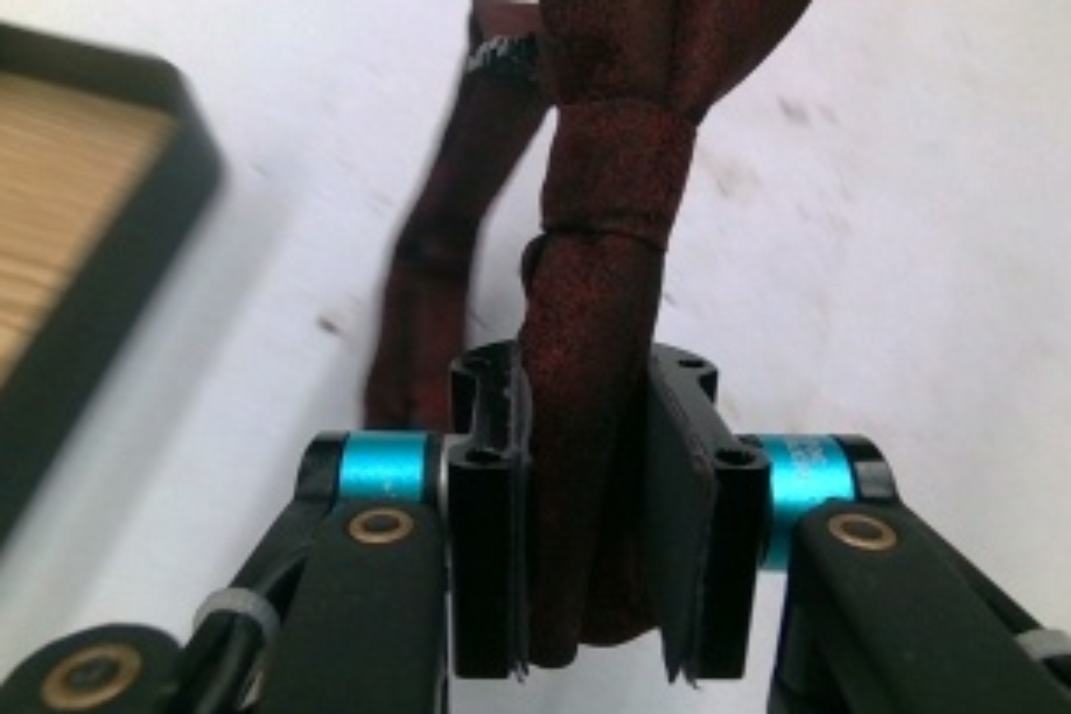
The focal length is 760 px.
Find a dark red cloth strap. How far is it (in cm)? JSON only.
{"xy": [624, 141], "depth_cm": 7.6}
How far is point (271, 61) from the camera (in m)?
0.239
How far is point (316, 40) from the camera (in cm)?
24.2
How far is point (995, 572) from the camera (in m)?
0.165
